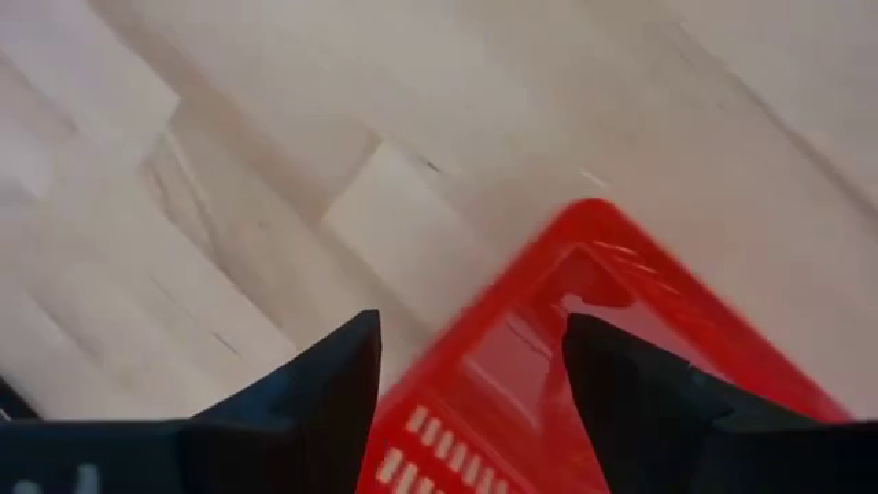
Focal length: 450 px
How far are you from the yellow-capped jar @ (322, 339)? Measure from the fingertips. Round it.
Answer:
I don't see a yellow-capped jar.
What's the left-right and up-down distance between where the gripper is pointing and the loose red basket @ (535, 360)? Roughly is fine.
Answer:
Move 26 mm to the right and 40 mm down.
